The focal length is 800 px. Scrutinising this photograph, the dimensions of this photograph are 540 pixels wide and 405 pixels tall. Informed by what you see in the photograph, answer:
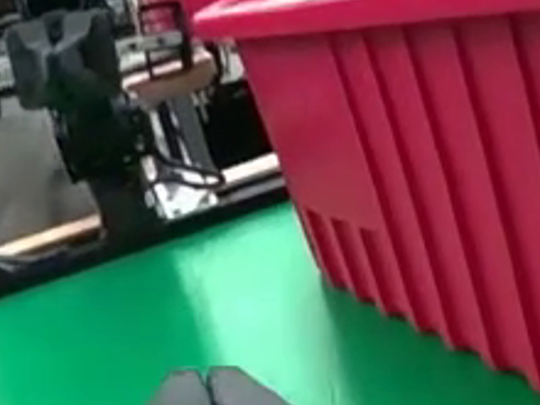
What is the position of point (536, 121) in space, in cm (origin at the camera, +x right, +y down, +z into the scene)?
(9.5, -2.8, 31.7)

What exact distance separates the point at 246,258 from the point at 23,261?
252 millimetres

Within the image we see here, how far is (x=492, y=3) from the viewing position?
0.294m

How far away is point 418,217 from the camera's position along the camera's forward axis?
1.394ft

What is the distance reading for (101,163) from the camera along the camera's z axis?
73.1 centimetres

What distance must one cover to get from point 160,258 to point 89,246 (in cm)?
8.9

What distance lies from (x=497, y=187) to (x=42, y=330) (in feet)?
1.396

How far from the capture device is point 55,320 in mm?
661

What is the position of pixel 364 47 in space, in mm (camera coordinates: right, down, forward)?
(41, -71, 392)

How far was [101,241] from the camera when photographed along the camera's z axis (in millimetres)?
780

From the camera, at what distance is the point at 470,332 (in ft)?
1.443

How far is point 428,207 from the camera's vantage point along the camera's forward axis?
0.418 meters

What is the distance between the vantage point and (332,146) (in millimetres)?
477

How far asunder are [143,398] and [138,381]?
2.5 centimetres

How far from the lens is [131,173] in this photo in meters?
0.762

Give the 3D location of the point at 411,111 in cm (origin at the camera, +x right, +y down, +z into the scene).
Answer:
(6.2, -4.1, 39.1)

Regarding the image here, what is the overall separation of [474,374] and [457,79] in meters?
0.166
